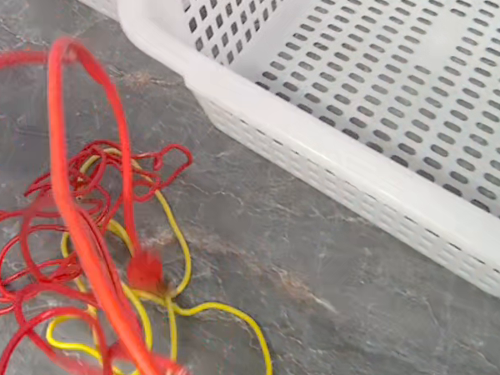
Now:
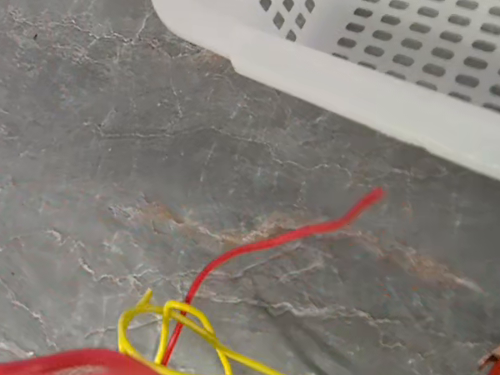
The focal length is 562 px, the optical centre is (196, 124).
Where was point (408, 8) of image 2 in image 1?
[305, 81]
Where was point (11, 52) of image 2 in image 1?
out of view
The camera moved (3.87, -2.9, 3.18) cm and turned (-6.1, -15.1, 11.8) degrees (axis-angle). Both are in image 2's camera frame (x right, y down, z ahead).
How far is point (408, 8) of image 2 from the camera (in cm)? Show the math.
In image 1: (305, 81)
Lens distortion: small, but non-square pixels can throw off triangulation
Depth ~ 29.4 cm
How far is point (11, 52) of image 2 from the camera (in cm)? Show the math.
In image 1: out of view, so can't triangulate
Depth ~ 41.9 cm
